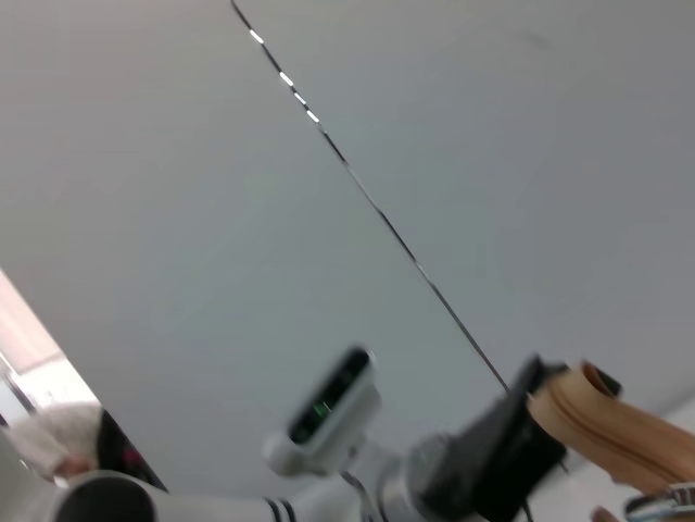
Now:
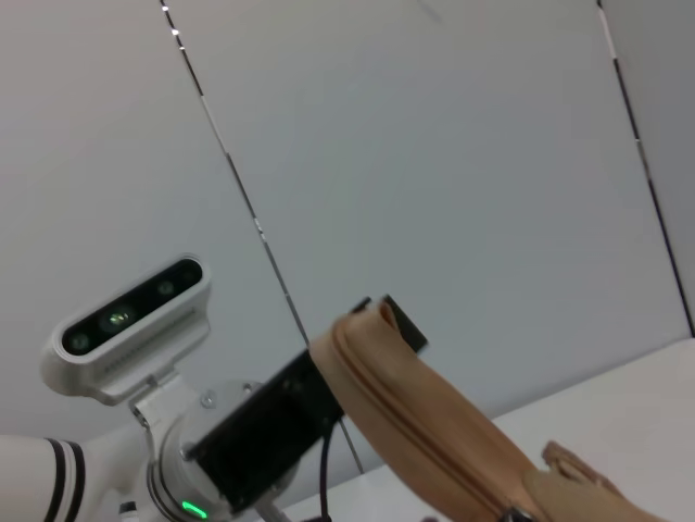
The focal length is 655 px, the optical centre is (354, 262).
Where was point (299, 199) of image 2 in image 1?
[450, 234]
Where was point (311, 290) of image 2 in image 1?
[481, 315]
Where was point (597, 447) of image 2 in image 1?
out of view
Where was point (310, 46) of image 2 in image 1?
[429, 96]
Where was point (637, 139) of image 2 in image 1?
out of view
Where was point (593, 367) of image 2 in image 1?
out of view
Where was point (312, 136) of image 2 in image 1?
[449, 174]
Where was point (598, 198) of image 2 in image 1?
out of view
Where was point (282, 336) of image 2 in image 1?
[464, 363]
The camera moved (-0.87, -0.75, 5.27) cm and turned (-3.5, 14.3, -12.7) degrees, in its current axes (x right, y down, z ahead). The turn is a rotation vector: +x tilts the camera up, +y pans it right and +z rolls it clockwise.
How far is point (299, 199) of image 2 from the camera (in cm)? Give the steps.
In image 1: (450, 234)
Lens distortion: small
With the camera's turn undone = (450, 234) rotated by (3.5, -14.3, 12.7) degrees = (295, 198)
Parallax in x = 295 - 299 = -4 px, too small to triangulate
Depth by eye ≈ 65.8 cm
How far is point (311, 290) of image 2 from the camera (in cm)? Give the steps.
In image 1: (481, 315)
Lens distortion: small
With the camera's turn undone = (481, 315) rotated by (3.5, -14.3, 12.7) degrees = (307, 283)
Parallax in y = 283 - 290 = -7 px, too small to triangulate
Depth by eye ≈ 67.9 cm
